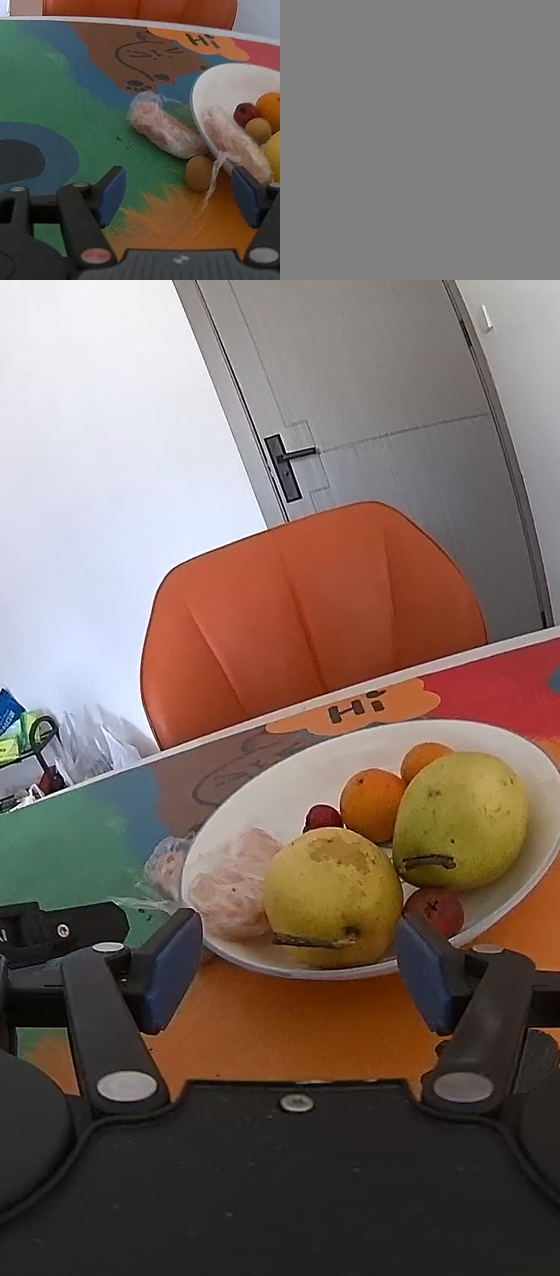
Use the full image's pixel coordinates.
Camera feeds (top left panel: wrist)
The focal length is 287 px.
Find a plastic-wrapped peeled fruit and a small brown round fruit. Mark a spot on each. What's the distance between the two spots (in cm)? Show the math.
Plastic-wrapped peeled fruit: pixel (163, 125), depth: about 23.7 cm
Small brown round fruit: pixel (200, 173), depth: about 20.8 cm
Offset across the image: about 4.4 cm
Depth offset = 23.7 - 20.8 = 2.9 cm
Total distance = sqrt(offset across the image^2 + depth offset^2) = sqrt(4.4^2 + 2.9^2) = 5.3 cm
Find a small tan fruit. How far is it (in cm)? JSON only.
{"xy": [258, 130], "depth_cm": 25.8}
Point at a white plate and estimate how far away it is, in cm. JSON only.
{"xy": [222, 78], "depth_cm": 30.1}
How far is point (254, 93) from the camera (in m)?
0.323
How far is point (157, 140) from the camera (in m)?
0.235
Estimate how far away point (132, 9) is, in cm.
68.7
